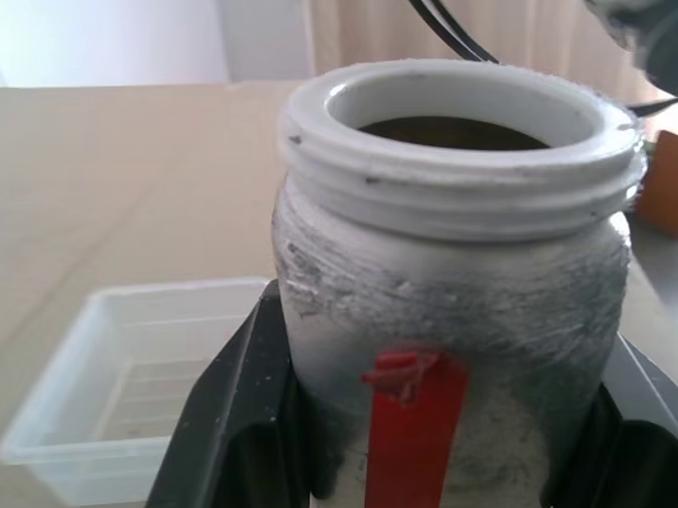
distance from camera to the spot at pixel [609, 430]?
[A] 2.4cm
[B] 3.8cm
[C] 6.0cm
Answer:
[C] 6.0cm
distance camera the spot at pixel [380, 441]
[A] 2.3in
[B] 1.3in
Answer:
[A] 2.3in
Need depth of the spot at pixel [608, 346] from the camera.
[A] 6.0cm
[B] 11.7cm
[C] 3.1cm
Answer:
[A] 6.0cm
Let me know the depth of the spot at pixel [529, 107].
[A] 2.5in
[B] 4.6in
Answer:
[A] 2.5in
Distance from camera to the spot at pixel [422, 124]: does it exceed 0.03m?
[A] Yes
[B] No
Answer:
[A] Yes
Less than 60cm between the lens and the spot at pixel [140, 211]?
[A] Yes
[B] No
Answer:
[A] Yes
